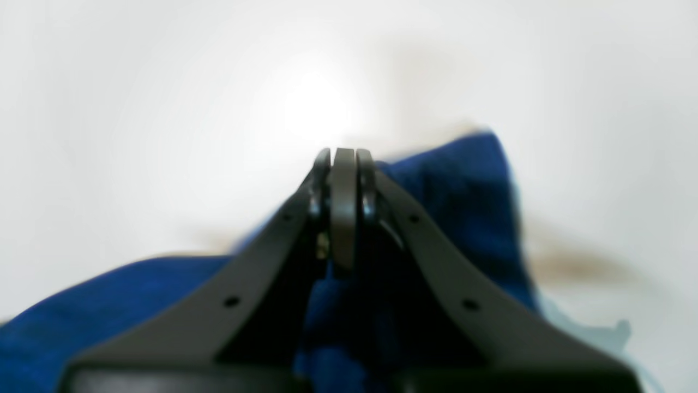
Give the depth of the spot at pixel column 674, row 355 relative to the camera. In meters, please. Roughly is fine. About 0.12m.
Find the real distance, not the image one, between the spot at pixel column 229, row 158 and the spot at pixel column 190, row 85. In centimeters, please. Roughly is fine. Somewhere around 4cm.
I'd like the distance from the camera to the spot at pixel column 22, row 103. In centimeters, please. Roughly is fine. I'd say 16cm.
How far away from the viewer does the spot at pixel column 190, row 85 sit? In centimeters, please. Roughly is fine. Its depth is about 14cm.
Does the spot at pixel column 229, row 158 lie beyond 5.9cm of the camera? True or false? true
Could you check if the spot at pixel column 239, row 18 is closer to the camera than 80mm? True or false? false
